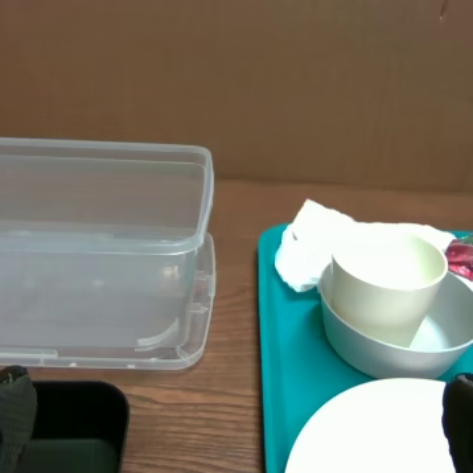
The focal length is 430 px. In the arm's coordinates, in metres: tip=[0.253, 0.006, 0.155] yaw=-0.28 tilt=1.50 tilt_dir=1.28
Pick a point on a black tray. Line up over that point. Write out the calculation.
Black tray: at (77, 443)
Spot straight below the gripper: below the picture
Error right in the picture ≈ -0.084 m
Error up in the picture ≈ 0.091 m
Picture right, in the arm's axes = (cos(yaw), sin(yaw)) = (cos(-0.28), sin(-0.28)) = (0.961, -0.276)
Picture up, in the arm's axes = (-sin(yaw), cos(yaw)) = (0.276, 0.961)
Move = error right * picture right + error up * picture up = -0.084 * (0.961, -0.276) + 0.091 * (0.276, 0.961) = (-0.056, 0.111) m
Goal = tip + move = (0.253, 0.006) + (-0.056, 0.111) = (0.197, 0.117) m
Length of the move = sqrt((-0.056)^2 + 0.111^2) = 0.124 m
Lined up already (within 0.02 m)? 0.124 >= 0.02, so no
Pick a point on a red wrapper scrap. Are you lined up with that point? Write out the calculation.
Red wrapper scrap: at (468, 253)
Spot straight below the gripper: below the picture
Error right in the picture ≈ 0.224 m
Error up in the picture ≈ 0.277 m
Picture right, in the arm's axes = (cos(yaw), sin(yaw)) = (cos(-0.28), sin(-0.28)) = (0.961, -0.276)
Picture up, in the arm's axes = (-sin(yaw), cos(yaw)) = (0.276, 0.961)
Move = error right * picture right + error up * picture up = 0.224 * (0.961, -0.276) + 0.277 * (0.276, 0.961) = (0.292, 0.204) m
Goal = tip + move = (0.253, 0.006) + (0.292, 0.204) = (0.545, 0.210) m
Length of the move = sqrt(0.292^2 + 0.204^2) = 0.356 m
Lined up (within 0.02 m)? 0.356 >= 0.02, so no
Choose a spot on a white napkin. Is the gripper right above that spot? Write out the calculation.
White napkin: at (321, 225)
Spot straight below the gripper: below the picture
Error right in the picture ≈ 0.095 m
Error up in the picture ≈ 0.333 m
Picture right, in the arm's axes = (cos(yaw), sin(yaw)) = (cos(-0.28), sin(-0.28)) = (0.961, -0.276)
Picture up, in the arm's axes = (-sin(yaw), cos(yaw)) = (0.276, 0.961)
Move = error right * picture right + error up * picture up = 0.095 * (0.961, -0.276) + 0.333 * (0.276, 0.961) = (0.183, 0.294) m
Goal = tip + move = (0.253, 0.006) + (0.183, 0.294) = (0.436, 0.300) m
Length of the move = sqrt(0.183^2 + 0.294^2) = 0.346 m
Lined up (within 0.02 m)? 0.346 >= 0.02, so no
